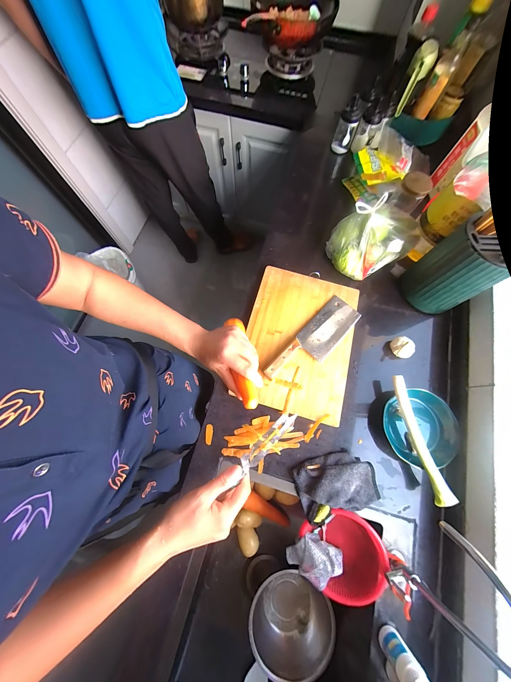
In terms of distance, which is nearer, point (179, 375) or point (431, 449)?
point (179, 375)

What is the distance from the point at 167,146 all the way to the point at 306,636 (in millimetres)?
1447

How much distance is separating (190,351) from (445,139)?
1392 millimetres

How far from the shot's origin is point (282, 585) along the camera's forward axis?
61.5cm

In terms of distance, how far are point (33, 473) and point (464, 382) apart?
31.54 inches

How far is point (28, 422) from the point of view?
17.5 centimetres

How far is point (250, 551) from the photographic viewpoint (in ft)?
1.952

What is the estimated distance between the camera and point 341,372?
1.811ft

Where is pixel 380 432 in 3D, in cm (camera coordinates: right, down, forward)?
(31.2, 22.9, 55.8)

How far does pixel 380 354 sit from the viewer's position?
0.629 m

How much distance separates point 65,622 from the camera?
9.05 inches

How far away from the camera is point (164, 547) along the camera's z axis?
0.264 m

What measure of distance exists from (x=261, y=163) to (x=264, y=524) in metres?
1.458

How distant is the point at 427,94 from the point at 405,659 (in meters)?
1.439

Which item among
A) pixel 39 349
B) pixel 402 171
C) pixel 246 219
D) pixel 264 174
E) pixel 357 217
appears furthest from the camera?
pixel 246 219

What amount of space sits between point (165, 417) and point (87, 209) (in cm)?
111.1

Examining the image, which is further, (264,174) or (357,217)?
(264,174)

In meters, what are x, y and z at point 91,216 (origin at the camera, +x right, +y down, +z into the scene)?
(-0.753, -0.571, 1.025)

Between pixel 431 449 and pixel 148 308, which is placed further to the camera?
pixel 431 449

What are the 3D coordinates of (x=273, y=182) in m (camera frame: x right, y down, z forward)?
(0.089, -0.804, 1.134)

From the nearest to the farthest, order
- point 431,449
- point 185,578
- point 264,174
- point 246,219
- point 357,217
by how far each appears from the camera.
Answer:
point 185,578, point 431,449, point 357,217, point 264,174, point 246,219

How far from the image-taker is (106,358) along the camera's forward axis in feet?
0.891

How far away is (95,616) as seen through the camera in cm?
24.5
